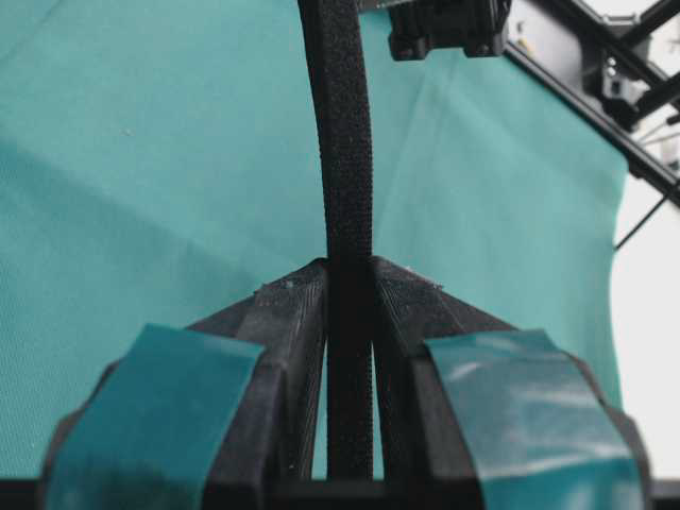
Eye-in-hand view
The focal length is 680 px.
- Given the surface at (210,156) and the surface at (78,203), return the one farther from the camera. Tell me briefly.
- Probably the surface at (210,156).
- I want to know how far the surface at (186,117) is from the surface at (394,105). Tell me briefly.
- Looks like 198 mm.
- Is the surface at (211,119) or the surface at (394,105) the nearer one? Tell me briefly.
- The surface at (211,119).
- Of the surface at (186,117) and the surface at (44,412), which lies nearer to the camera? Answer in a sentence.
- The nearer one is the surface at (44,412).
